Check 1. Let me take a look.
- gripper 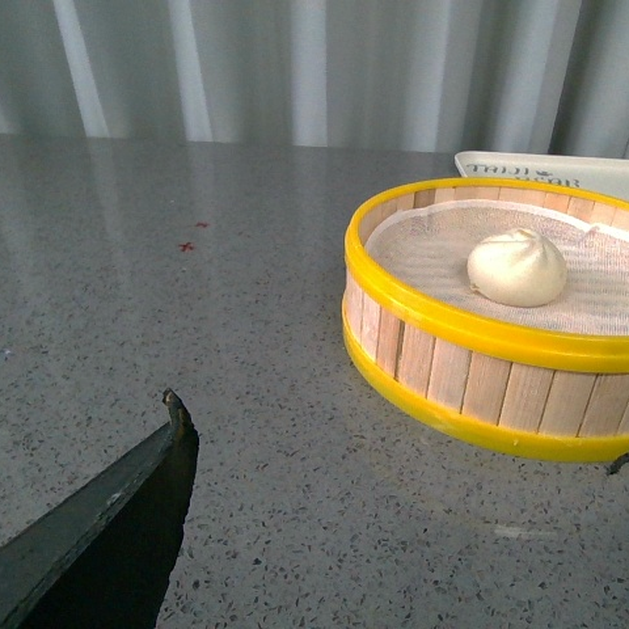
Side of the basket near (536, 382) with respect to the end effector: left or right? right
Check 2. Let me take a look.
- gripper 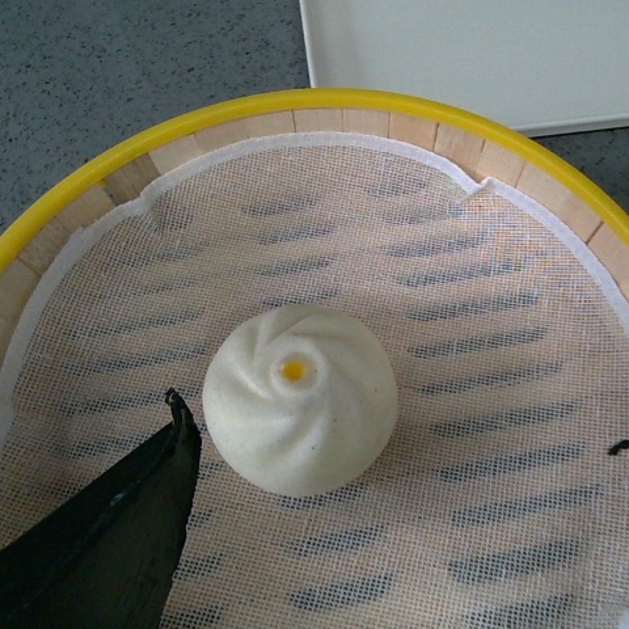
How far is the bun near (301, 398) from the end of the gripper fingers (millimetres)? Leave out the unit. 39
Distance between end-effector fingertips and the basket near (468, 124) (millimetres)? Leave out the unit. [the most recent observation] 115
